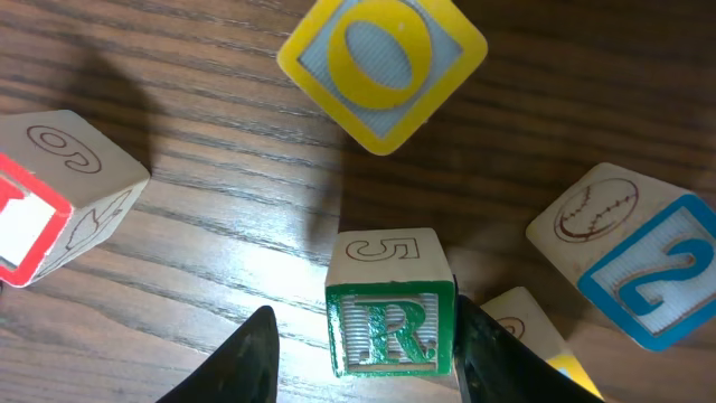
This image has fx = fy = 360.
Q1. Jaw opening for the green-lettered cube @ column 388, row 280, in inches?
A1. about 1.1 in

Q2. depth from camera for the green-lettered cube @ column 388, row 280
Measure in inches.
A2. about 3.3 in

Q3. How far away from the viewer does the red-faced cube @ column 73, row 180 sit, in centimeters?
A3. about 8.6 cm

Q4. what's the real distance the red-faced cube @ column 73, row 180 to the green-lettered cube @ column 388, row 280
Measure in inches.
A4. about 3.1 in

